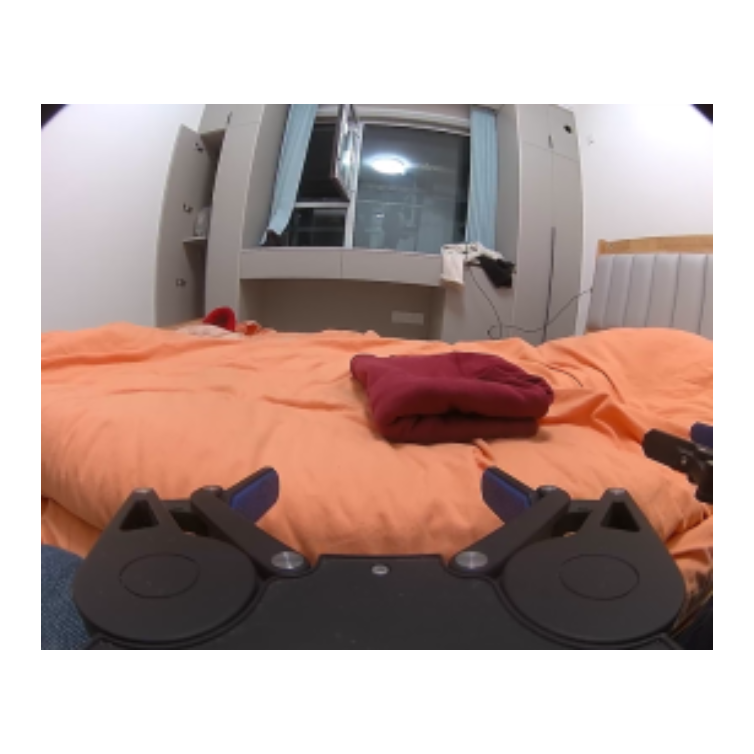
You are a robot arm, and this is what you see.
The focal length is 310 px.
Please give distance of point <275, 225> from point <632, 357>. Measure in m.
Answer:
2.23 m.
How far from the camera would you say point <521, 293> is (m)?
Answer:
1.90 m.
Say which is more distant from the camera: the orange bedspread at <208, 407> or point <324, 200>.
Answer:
Point <324, 200>.
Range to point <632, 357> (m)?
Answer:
0.57 m.
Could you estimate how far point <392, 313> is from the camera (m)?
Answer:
2.46 m.
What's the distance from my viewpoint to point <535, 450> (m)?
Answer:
0.29 m.
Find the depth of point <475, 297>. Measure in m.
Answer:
1.91 m.
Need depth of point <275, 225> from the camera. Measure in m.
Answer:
1.92 m.
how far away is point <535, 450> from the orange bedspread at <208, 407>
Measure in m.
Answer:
0.34 m.
